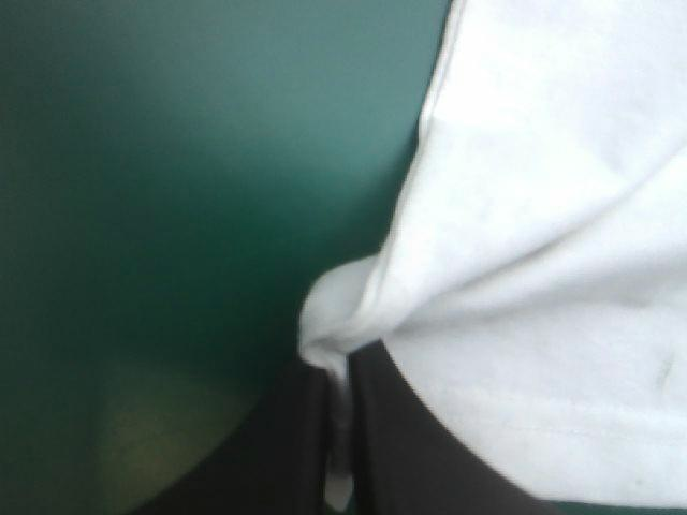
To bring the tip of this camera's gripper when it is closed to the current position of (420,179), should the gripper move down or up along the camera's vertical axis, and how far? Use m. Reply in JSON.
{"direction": "up", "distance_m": 0.043}

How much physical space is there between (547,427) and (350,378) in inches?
2.24

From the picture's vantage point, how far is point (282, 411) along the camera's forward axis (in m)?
0.084

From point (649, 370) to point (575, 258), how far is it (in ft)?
0.113

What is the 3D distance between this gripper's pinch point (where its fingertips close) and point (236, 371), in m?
0.026

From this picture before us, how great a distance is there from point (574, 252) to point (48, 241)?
11.9 centimetres

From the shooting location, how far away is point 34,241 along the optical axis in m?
0.118

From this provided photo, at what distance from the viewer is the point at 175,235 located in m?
0.121

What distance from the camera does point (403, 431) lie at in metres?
0.078

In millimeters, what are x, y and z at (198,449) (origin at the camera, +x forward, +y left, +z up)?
(126, 33, -51)

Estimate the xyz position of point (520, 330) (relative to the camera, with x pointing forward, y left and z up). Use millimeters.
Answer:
(127, -43, -24)

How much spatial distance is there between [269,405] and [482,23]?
0.096 m

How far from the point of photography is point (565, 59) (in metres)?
0.127

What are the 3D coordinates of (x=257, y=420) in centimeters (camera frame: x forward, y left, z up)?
(8.1, 1.2, -2.9)

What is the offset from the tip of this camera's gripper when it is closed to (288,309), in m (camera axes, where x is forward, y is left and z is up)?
(0.004, 0.013, 0.013)

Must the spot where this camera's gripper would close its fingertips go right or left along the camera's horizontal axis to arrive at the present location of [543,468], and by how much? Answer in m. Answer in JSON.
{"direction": "right", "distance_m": 0.046}

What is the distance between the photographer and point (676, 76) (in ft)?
0.423

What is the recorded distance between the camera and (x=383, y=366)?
0.098 m

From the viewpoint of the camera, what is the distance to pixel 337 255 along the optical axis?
4.88 inches

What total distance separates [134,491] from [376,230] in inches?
3.28

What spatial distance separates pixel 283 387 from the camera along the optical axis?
9.1cm

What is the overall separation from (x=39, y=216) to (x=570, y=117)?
0.405 ft
